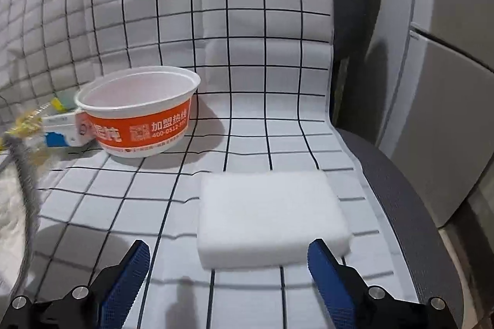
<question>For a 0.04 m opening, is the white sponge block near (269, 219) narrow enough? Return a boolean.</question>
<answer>False</answer>
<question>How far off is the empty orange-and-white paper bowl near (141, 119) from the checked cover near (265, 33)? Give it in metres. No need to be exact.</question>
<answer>Approximately 0.19 m.</answer>
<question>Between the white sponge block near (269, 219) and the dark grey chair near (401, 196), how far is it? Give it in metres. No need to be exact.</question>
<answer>Approximately 0.15 m.</answer>
